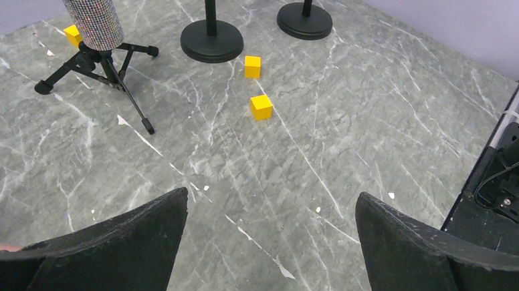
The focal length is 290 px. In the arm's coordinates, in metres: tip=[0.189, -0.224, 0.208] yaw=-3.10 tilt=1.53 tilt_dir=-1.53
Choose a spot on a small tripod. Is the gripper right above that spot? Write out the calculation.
Small tripod: pixel (81, 63)
Spot straight below the gripper: (252, 287)
Error right in the image ≈ -0.233 m
Error up in the image ≈ 0.232 m
Image right, in the arm's axes = (cos(yaw), sin(yaw)) = (cos(-3.10), sin(-3.10)) = (-0.999, -0.042)
Image up, in the arm's axes = (-sin(yaw), cos(yaw)) = (0.042, -0.999)
Move = error right × image right + error up × image up = -0.233 × (-0.999, -0.042) + 0.232 × (0.042, -0.999) = (0.243, -0.222) m
Goal = tip + move = (0.189, -0.224) + (0.243, -0.222) = (0.432, -0.446) m
Length of the move = √(0.243² + (-0.222)²) = 0.329 m
Lined up (within 0.02 m)? 0.329 ≥ 0.02, so no
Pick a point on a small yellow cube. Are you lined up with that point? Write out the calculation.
Small yellow cube: pixel (261, 103)
Spot straight below the gripper: (252, 287)
Error right in the image ≈ -0.007 m (measured parallel to the ground, though from here the point appears right of the landing spot)
Error up in the image ≈ 0.243 m
Image right, in the arm's axes = (cos(yaw), sin(yaw)) = (cos(-3.10), sin(-3.10)) = (-0.999, -0.042)
Image up, in the arm's axes = (-sin(yaw), cos(yaw)) = (0.042, -0.999)
Move = error right × image right + error up × image up = -0.007 × (-0.999, -0.042) + 0.243 × (0.042, -0.999) = (0.017, -0.242) m
Goal = tip + move = (0.189, -0.224) + (0.017, -0.242) = (0.206, -0.466) m
Length of the move = √(0.017² + (-0.242)²) = 0.243 m
Lined up (within 0.02 m)? 0.243 ≥ 0.02, so no
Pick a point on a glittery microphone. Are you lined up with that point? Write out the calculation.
Glittery microphone: pixel (93, 15)
Spot straight below the gripper: (252, 287)
Error right in the image ≈ -0.167 m
Error up in the image ≈ 0.186 m
Image right, in the arm's axes = (cos(yaw), sin(yaw)) = (cos(-3.10), sin(-3.10)) = (-0.999, -0.042)
Image up, in the arm's axes = (-sin(yaw), cos(yaw)) = (0.042, -0.999)
Move = error right × image right + error up × image up = -0.167 × (-0.999, -0.042) + 0.186 × (0.042, -0.999) = (0.175, -0.179) m
Goal = tip + move = (0.189, -0.224) + (0.175, -0.179) = (0.364, -0.403) m
Length of the move = √(0.175² + (-0.179)²) = 0.250 m
Lined up (within 0.02 m)? 0.250 ≥ 0.02, so no
